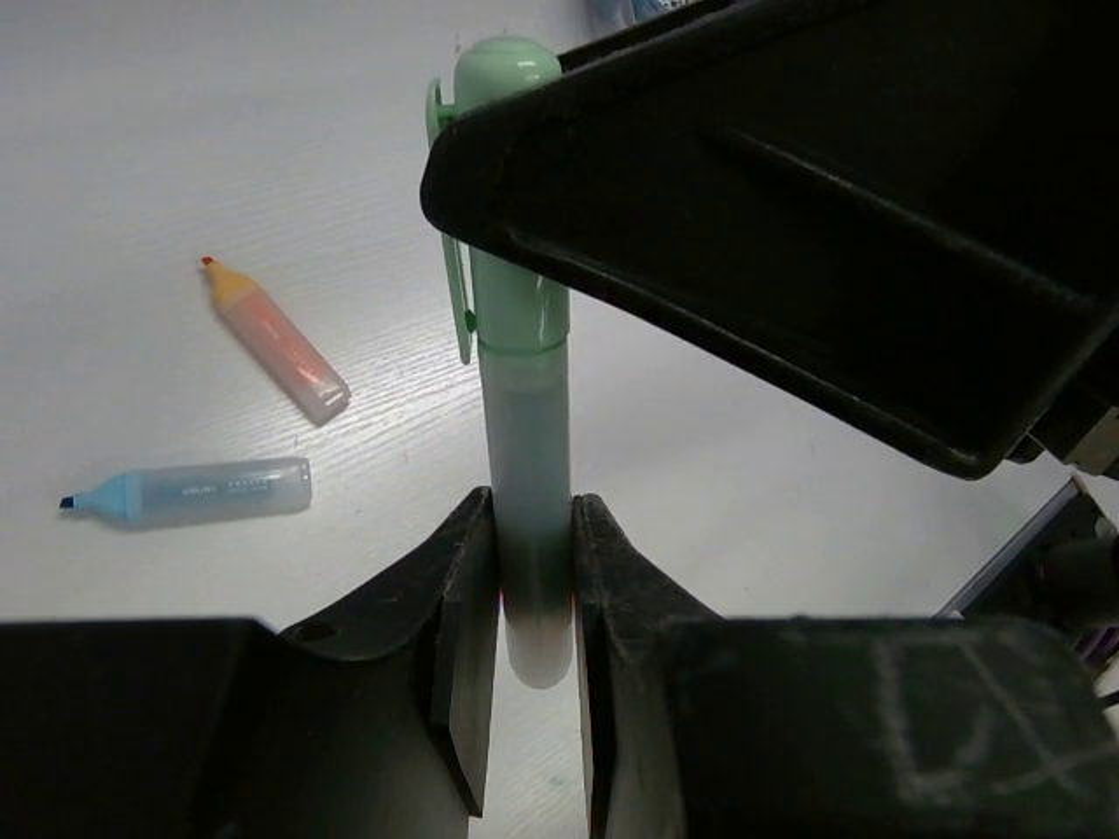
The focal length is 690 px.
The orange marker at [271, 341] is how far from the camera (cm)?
34 cm

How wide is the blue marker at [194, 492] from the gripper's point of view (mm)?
26 mm

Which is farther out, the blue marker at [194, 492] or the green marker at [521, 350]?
the blue marker

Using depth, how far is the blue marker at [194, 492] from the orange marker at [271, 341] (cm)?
8 cm

